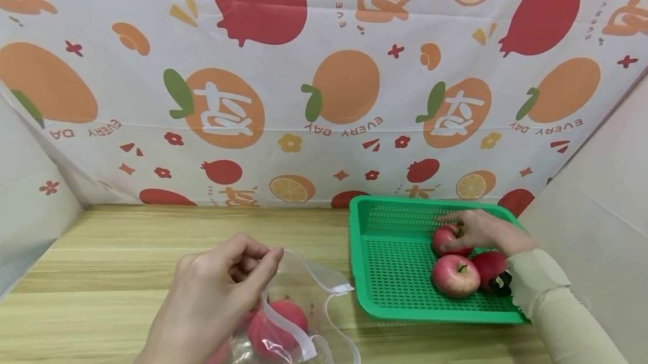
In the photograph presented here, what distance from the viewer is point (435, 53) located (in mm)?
414

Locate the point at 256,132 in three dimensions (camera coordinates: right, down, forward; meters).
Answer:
(-0.117, -0.095, 0.487)

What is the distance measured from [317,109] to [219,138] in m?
0.18

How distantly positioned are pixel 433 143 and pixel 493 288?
30.9 cm

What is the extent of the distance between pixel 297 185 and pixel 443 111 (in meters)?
0.33

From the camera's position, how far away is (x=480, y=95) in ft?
1.61

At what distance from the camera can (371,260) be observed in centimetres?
55.7

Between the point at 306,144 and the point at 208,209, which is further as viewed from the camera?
the point at 208,209

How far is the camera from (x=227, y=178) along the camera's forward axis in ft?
1.87

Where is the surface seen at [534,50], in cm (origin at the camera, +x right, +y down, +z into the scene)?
(34.8, -24.1, 44.2)

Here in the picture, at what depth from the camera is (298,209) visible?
66.1cm

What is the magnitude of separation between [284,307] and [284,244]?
174 millimetres

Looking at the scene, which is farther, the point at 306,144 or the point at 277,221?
the point at 277,221

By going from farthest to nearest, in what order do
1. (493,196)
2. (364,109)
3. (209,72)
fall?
(493,196), (364,109), (209,72)

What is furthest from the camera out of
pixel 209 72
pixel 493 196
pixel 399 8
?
pixel 493 196

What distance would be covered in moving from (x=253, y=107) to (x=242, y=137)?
69 mm

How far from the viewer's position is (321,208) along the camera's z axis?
26.47 inches

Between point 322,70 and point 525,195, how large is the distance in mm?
611

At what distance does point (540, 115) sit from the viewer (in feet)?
1.76

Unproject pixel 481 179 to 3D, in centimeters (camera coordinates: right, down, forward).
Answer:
(38.1, -0.6, 65.2)

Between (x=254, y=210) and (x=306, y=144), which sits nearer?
(x=306, y=144)

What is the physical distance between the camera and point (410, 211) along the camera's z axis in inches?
23.16

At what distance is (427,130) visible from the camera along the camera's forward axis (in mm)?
525
